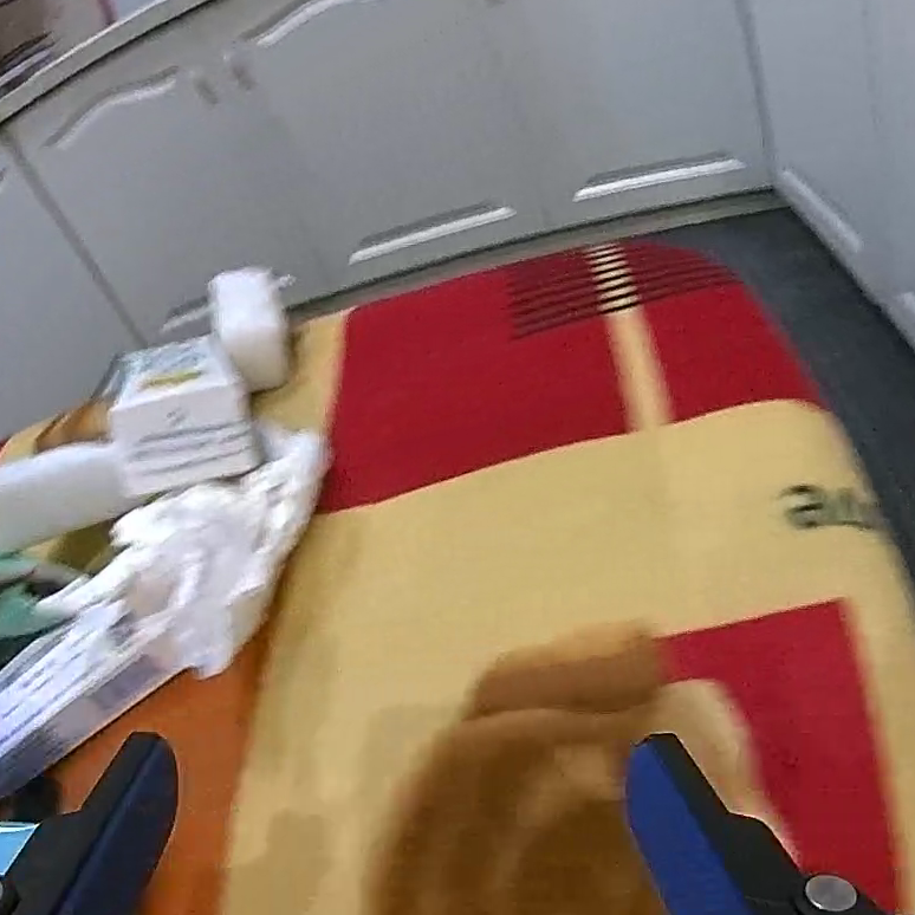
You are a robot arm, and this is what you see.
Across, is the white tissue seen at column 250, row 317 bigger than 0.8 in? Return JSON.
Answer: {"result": true}
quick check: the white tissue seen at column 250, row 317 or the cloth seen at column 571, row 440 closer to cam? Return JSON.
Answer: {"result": "cloth"}
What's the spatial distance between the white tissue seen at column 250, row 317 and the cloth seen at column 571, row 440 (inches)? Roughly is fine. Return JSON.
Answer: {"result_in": 7}
